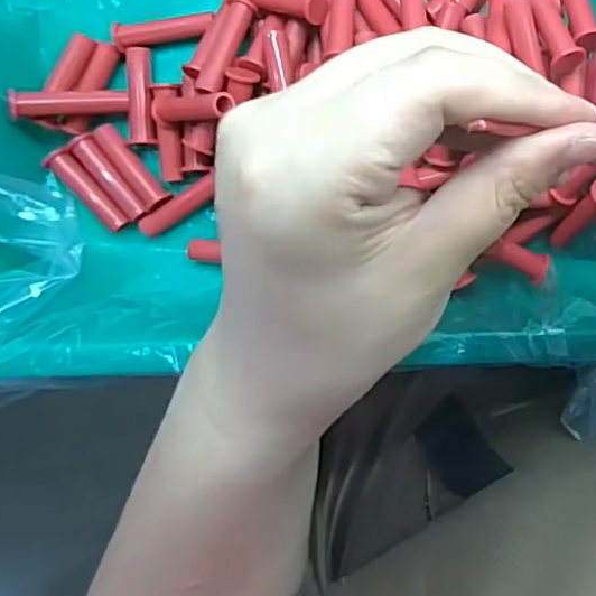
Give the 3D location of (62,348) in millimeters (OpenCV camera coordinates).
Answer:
(-95, 16, 326)

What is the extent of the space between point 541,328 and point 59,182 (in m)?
0.267

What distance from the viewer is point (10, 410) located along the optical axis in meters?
1.762

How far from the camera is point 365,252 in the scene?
15.3 cm

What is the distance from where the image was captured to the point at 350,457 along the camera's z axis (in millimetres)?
409

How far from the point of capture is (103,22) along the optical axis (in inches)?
14.11

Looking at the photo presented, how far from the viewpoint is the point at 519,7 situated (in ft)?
0.841

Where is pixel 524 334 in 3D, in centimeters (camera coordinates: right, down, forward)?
(9.9, 1.5, 27.0)

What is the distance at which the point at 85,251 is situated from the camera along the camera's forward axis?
13.70 inches

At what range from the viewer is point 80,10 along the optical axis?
0.357 metres

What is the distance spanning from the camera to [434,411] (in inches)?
13.56

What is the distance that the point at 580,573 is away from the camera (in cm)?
17.6

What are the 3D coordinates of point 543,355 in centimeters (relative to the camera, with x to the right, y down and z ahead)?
(10.7, 2.4, 26.9)
